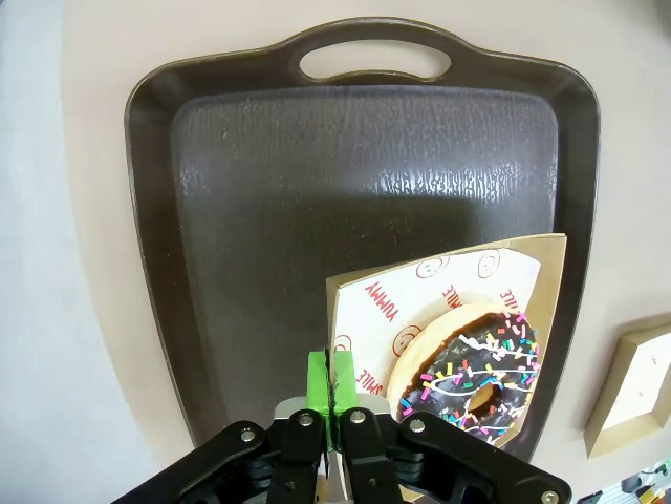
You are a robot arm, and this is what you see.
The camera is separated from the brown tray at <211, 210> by 23 cm.
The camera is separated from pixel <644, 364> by 29 cm.
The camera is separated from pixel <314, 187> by 23 cm.
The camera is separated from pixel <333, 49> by 20 cm.
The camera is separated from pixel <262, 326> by 25 cm.
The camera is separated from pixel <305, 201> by 23 cm.
